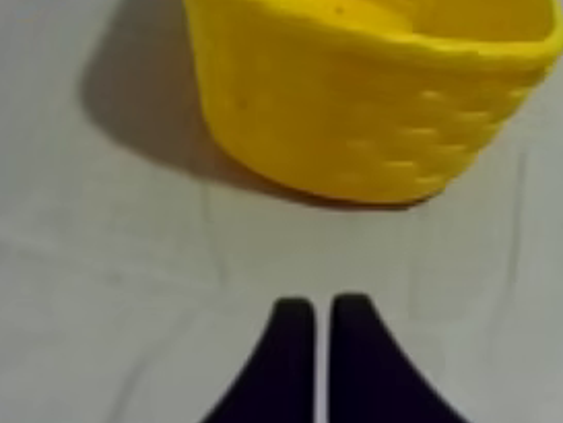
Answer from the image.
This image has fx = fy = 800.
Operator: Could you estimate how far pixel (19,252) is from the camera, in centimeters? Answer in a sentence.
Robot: The camera is separated from pixel (19,252) by 34.9 cm.
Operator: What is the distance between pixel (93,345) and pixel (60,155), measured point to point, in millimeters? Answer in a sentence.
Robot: The distance from pixel (93,345) to pixel (60,155) is 118 mm.
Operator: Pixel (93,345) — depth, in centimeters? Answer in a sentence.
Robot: Pixel (93,345) lies at roughly 32.3 cm from the camera.
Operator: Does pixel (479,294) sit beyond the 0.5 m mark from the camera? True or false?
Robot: false
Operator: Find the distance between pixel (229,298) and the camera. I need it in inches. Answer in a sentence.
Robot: Measured from the camera, pixel (229,298) is 14.0 in away.
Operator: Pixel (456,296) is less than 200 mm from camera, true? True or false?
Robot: false
